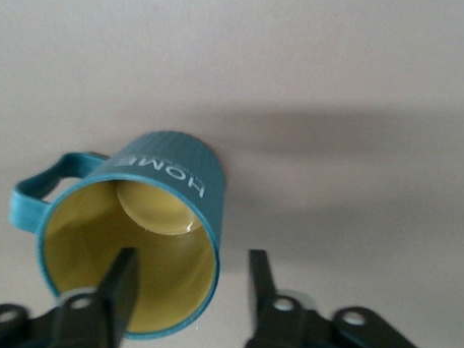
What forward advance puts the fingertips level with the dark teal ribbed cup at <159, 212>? Along the gripper's pointing direction, the dark teal ribbed cup at <159, 212> lies ahead of the fingertips by 0.099 meters.
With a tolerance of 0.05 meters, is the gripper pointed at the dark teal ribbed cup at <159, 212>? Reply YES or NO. YES
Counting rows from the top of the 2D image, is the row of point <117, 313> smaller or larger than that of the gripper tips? The row number is larger for point <117, 313>.
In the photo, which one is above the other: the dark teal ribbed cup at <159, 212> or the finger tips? The dark teal ribbed cup at <159, 212> appears above the finger tips in the photo.
